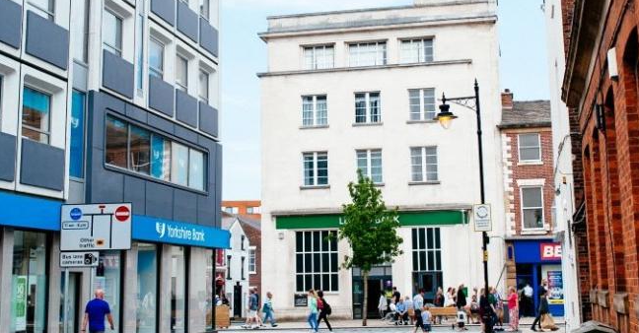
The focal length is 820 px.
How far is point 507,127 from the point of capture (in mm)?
41149

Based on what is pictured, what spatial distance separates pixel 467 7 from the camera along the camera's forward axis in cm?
4393

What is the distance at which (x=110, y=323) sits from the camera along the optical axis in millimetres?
17629

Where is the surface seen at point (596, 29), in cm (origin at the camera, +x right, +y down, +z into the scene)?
(363, -180, 1073)

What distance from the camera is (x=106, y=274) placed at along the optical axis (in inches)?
835

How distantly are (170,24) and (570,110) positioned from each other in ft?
43.3

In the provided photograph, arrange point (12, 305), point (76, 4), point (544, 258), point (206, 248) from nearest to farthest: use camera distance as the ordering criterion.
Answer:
point (12, 305) → point (76, 4) → point (206, 248) → point (544, 258)

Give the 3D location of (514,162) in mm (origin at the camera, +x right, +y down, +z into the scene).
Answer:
(9800, -215, 40959)

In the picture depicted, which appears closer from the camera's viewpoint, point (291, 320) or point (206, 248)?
point (206, 248)

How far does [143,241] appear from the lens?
22.9 m

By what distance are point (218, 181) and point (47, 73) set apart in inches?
397

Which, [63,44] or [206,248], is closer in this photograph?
[63,44]

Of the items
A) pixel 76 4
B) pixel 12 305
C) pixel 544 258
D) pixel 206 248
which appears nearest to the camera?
pixel 12 305

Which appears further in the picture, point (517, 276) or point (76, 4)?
point (517, 276)

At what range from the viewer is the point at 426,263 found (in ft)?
133

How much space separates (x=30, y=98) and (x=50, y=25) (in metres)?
1.81

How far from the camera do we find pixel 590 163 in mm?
13501

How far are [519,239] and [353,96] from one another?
11544mm

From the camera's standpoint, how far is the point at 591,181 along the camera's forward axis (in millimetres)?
13396

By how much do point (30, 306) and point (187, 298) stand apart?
26.8ft

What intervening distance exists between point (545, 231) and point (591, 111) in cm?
2861

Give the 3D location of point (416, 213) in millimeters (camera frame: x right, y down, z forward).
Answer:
(4945, 2391, 41390)

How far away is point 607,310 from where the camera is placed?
11.4 m
